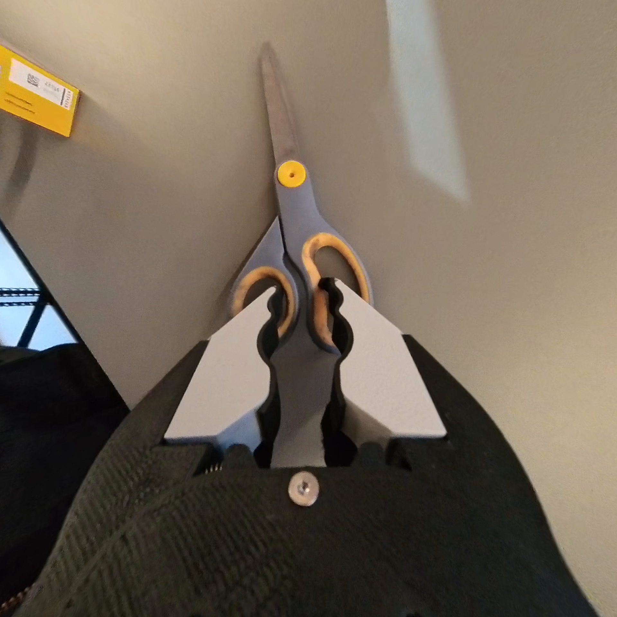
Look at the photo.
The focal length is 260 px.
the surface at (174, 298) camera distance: 215 millimeters
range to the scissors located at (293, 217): 153 millimeters
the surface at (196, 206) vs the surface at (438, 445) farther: the surface at (196, 206)
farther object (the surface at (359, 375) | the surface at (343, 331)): the surface at (343, 331)
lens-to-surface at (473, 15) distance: 131 millimeters
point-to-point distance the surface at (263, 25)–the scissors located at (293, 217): 138 millimeters
